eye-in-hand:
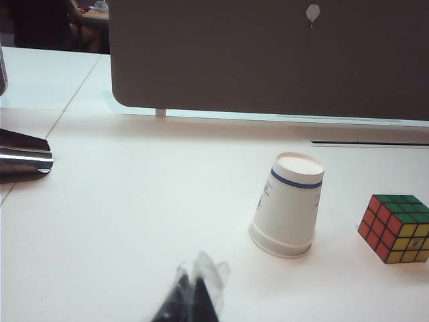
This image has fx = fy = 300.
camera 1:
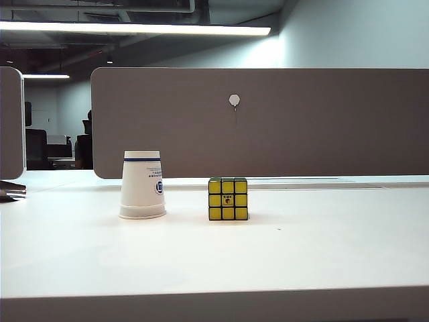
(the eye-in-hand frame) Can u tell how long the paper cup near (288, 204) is 4 inches
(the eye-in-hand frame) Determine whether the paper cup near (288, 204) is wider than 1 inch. yes
